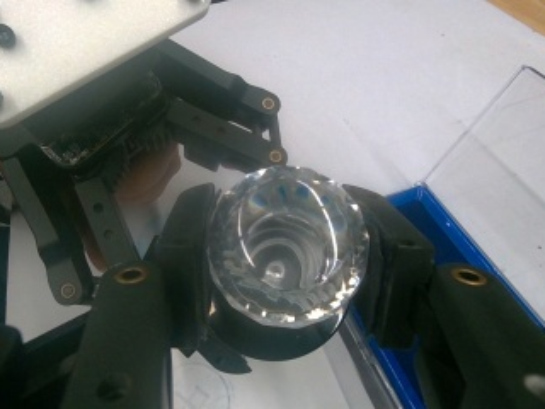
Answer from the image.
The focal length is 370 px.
depth of the spot at [510, 249] (centimeters)	23
depth of the spot at [113, 24] (centimeters)	8
depth of the spot at [26, 203] (centimeters)	12
